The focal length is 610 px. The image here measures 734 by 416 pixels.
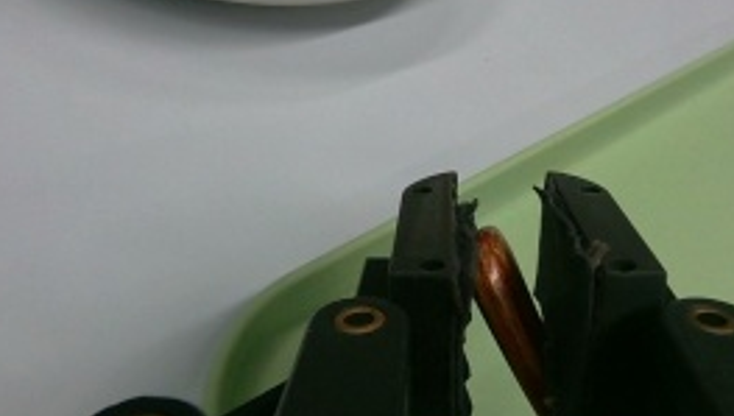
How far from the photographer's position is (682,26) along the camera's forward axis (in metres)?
0.251

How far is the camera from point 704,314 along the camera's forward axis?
0.069 m

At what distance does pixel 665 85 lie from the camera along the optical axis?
0.666ft

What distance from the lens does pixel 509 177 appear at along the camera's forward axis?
0.171 metres

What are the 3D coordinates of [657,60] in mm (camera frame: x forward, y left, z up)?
(234, -118, 61)

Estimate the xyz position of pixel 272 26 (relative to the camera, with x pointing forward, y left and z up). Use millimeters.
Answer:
(209, 31, 61)

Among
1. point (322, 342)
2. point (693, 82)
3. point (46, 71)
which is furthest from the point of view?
point (693, 82)

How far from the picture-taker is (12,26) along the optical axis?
192 millimetres

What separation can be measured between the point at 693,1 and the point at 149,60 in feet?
0.768

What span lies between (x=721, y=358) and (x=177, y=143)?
149mm

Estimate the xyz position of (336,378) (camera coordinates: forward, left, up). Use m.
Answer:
(0.064, 0.003, -0.018)

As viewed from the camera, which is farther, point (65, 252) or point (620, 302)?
point (65, 252)

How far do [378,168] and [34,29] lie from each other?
0.362ft

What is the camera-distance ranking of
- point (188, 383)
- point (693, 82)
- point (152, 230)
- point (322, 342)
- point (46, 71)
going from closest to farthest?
point (322, 342)
point (188, 383)
point (152, 230)
point (46, 71)
point (693, 82)

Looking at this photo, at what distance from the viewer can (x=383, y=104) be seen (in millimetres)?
196

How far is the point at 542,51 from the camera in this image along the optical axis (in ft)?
0.738

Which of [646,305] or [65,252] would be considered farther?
[65,252]

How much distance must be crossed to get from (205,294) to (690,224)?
0.476 ft

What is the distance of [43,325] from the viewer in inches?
5.60

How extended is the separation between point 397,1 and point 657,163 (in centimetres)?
11.2

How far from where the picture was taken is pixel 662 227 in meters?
0.179

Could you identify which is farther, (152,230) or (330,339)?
(152,230)

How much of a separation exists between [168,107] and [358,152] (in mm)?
56
